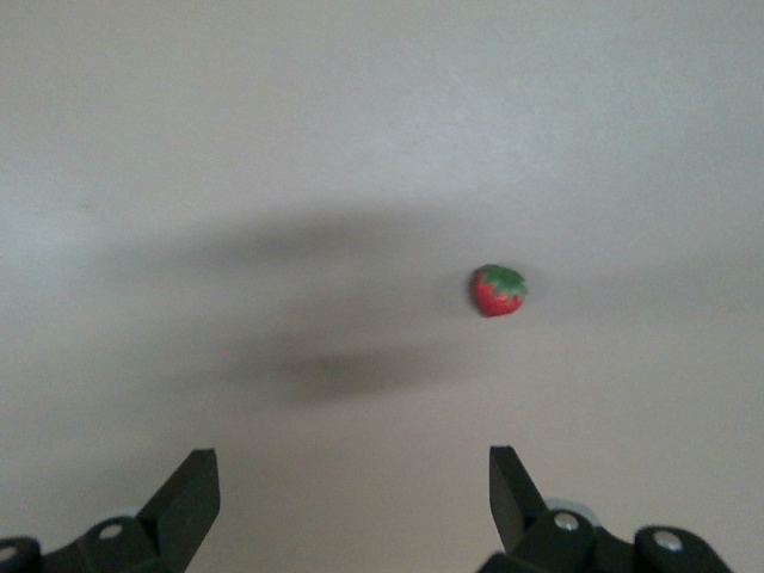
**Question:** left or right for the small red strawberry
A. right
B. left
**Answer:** A

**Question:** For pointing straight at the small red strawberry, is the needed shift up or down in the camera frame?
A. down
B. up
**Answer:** B

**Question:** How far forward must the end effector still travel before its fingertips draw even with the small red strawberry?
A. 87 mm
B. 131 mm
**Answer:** B

